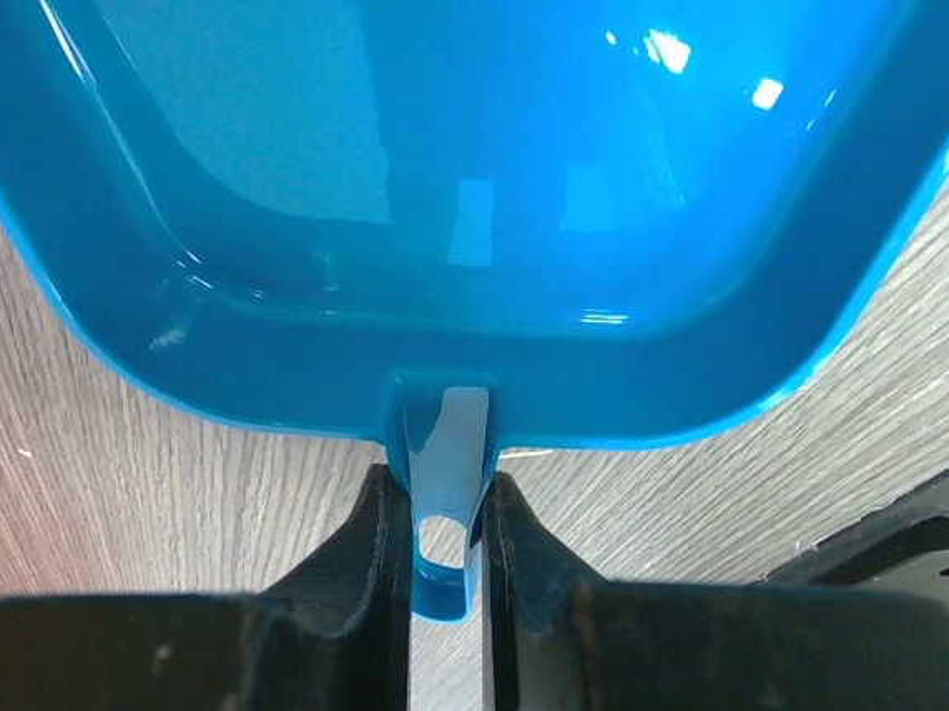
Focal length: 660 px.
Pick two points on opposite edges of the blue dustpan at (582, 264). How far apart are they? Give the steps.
Physical span: about 11.9 cm
Opposite edges: (29, 264), (889, 264)
Span in the image = 889 - 29 = 860 px
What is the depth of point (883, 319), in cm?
11.9
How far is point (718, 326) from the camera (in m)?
0.115
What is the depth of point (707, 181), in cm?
10.4
